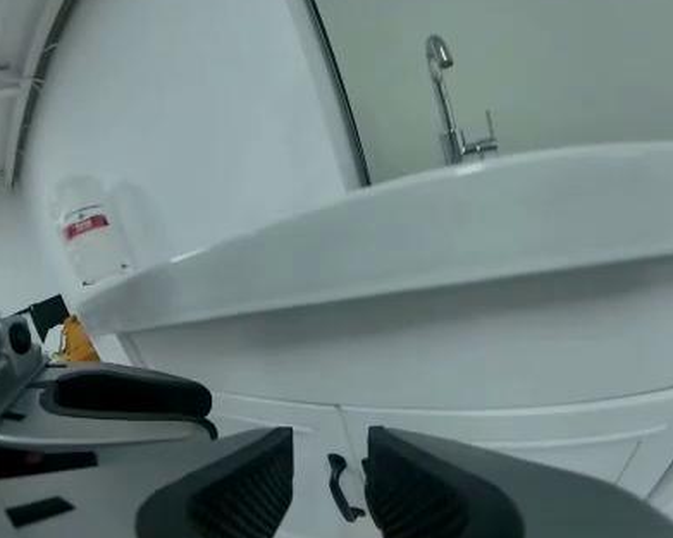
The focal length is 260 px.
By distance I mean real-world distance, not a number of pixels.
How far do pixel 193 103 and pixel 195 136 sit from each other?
109mm

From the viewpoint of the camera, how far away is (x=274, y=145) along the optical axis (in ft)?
2.163

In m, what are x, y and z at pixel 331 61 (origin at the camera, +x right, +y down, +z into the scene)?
(-0.008, -0.603, 0.664)

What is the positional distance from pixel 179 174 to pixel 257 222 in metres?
0.378

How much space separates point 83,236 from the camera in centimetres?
81.0

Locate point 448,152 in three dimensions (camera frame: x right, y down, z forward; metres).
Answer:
(0.215, -0.229, 0.473)

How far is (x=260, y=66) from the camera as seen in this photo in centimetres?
60.7

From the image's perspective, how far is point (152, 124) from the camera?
0.804 metres

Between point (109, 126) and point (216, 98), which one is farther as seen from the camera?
point (109, 126)

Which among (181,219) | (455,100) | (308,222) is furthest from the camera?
(181,219)

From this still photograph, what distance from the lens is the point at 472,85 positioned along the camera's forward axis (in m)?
0.575

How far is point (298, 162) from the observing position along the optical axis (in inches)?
25.63

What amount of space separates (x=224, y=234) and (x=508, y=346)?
0.842 metres

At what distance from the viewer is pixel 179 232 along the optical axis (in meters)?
0.898

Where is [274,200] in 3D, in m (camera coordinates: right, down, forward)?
(-0.169, -0.193, 0.708)

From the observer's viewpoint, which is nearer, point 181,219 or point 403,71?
point 403,71

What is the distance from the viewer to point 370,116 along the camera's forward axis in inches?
27.01

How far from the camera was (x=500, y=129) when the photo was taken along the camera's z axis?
58.5 centimetres

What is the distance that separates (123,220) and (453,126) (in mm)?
1357

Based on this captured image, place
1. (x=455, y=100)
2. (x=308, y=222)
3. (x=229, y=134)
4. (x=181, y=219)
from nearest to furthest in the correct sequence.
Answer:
(x=308, y=222), (x=455, y=100), (x=229, y=134), (x=181, y=219)

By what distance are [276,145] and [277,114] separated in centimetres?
8.1

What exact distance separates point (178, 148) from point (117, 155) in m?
0.477

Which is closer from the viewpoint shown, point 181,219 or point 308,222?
point 308,222
